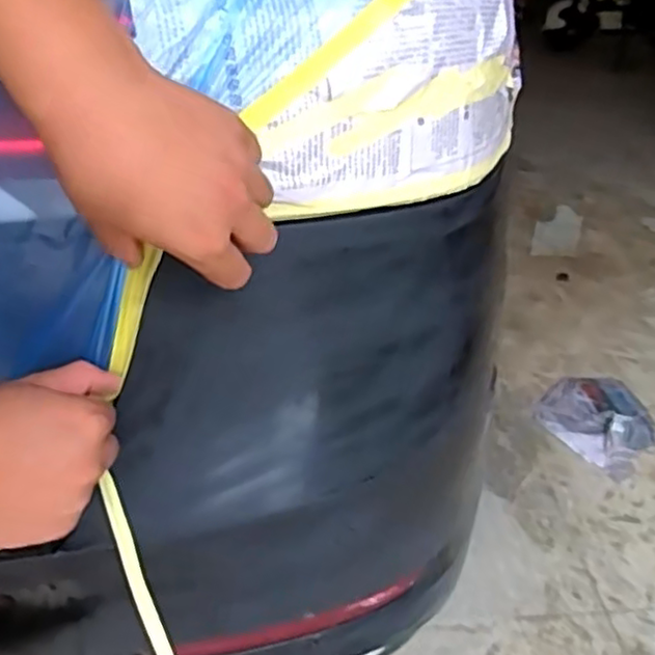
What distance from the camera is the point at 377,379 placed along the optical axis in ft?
1.672

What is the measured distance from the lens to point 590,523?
50.11 inches

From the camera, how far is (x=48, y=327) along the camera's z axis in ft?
1.497

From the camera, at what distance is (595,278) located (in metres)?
2.046

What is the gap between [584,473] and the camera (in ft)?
4.508

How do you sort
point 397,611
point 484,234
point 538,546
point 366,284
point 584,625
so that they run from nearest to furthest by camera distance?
point 366,284, point 484,234, point 397,611, point 584,625, point 538,546

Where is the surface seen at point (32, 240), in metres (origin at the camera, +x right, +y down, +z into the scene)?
(-0.179, -0.053, 0.429)

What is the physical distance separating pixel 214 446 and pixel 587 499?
1.038m

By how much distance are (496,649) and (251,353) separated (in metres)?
0.816

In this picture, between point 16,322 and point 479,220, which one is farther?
point 479,220

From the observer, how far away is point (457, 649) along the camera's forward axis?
1.069 meters

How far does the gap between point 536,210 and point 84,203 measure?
2266 mm

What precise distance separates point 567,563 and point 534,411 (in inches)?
16.29

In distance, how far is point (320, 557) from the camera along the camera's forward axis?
52.5cm

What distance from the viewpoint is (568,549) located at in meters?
1.228

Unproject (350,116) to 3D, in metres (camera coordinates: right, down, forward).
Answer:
(0.014, -0.133, 0.440)

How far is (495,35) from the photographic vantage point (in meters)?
0.501

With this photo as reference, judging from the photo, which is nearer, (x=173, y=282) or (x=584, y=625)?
(x=173, y=282)

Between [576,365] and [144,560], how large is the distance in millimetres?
1404

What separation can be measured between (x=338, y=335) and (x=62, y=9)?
0.873 ft

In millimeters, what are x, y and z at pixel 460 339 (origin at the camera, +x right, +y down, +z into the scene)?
(104, 10, 542)

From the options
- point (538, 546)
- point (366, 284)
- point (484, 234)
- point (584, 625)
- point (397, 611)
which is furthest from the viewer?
point (538, 546)

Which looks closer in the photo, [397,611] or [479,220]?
[479,220]
